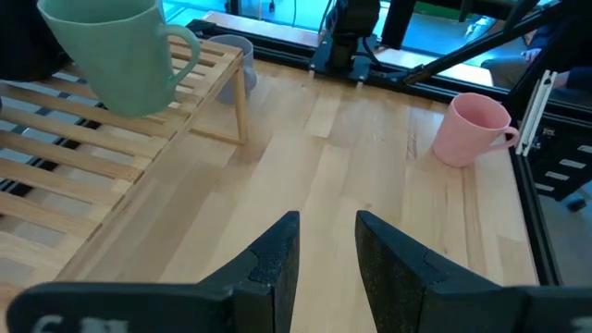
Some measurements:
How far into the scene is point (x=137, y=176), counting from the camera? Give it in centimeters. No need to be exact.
26 centimeters
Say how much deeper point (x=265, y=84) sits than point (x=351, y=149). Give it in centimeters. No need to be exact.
10 centimeters
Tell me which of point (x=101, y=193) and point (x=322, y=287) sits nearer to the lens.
Point (x=101, y=193)
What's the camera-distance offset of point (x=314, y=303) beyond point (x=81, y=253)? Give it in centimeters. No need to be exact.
15 centimeters
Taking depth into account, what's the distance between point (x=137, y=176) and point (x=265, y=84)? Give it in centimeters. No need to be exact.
42 centimeters
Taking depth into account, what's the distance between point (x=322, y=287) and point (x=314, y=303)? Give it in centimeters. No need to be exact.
2 centimeters
